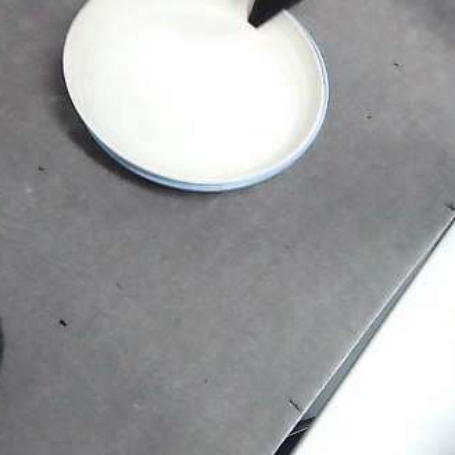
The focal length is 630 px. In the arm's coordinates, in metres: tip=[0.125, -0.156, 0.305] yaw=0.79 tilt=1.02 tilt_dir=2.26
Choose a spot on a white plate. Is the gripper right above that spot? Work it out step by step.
White plate: at (207, 101)
Spot straight below the gripper: below the picture
Error right in the picture ≈ 0.014 m
Error up in the picture ≈ 0.320 m
Picture right, in the arm's axes = (cos(yaw), sin(yaw)) = (cos(0.79), sin(0.79)) = (0.704, 0.710)
Picture up, in the arm's axes = (-sin(yaw), cos(yaw)) = (-0.710, 0.704)
Move = error right × picture right + error up × picture up = 0.014 × (0.704, 0.710) + 0.320 × (-0.710, 0.704) = (-0.217, 0.235) m
Target = tip + move = (0.125, -0.156) + (-0.217, 0.235) = (-0.092, 0.079) m
Distance to move = √((-0.217)² + 0.235²) = 0.320 m
Lined up (within 0.02 m)? 0.320 ≥ 0.02, so no
